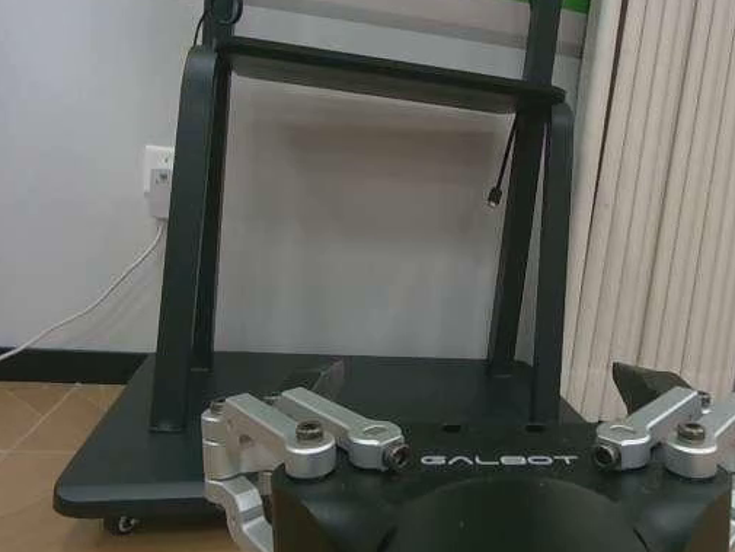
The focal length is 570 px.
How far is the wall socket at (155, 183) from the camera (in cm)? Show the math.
Real size ≈ 12.1 cm
Endpoints: (153, 215), (159, 145)
Size in pixels = √((159 - 153)² + (215 - 145)²) = 70 px
Distance from the camera = focal length × real size / size in pixels = 570 × 12.1 / 70 = 98.5 cm
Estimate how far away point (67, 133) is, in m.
0.95
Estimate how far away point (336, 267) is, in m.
1.07
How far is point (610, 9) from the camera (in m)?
0.96
